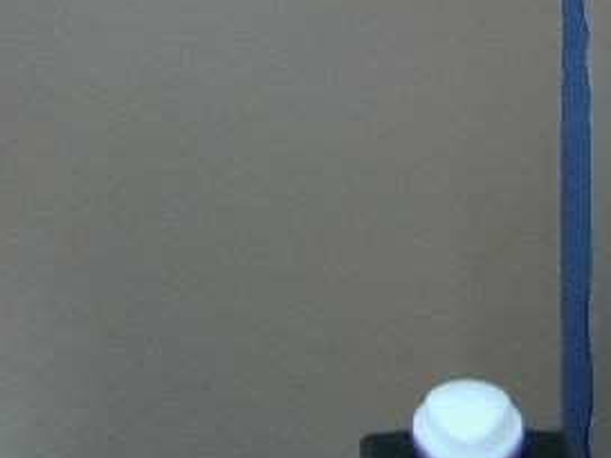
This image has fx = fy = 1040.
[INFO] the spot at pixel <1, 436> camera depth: 314 mm
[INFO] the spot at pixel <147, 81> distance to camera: 339 mm
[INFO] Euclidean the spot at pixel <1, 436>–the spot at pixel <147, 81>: 115 mm
